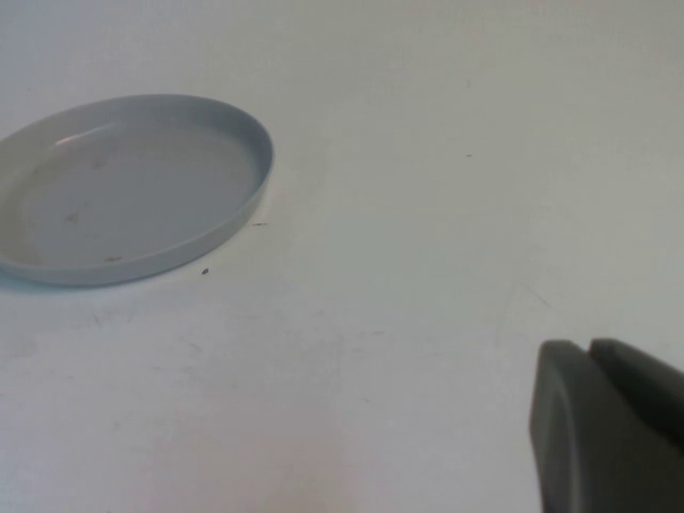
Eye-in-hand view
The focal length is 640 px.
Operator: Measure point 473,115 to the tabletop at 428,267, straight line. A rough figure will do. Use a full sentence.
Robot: Going straight from point 473,115 to the tabletop at 428,267 covers 17 cm.
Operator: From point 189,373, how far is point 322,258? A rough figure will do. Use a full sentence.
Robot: The real-world distance between point 189,373 and point 322,258 is approximately 10 cm.
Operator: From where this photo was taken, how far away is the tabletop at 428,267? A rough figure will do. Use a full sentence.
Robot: Measured from the camera, the tabletop at 428,267 is 33 cm away.
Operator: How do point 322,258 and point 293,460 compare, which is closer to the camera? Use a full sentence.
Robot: Of point 322,258 and point 293,460, the one in front from the camera's view is point 293,460.
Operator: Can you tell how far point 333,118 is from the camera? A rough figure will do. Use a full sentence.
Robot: The camera sees point 333,118 at a depth of 46 cm.
